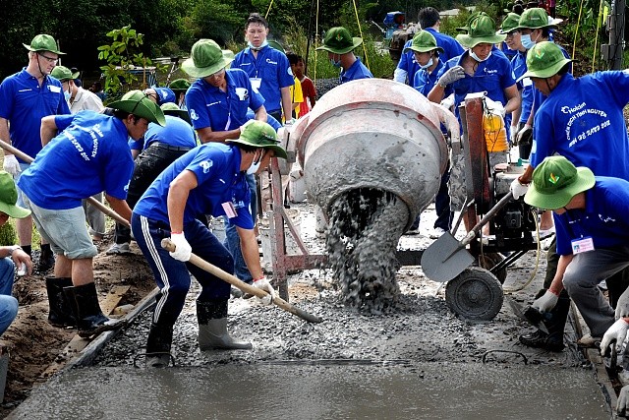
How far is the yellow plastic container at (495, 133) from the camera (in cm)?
628.1
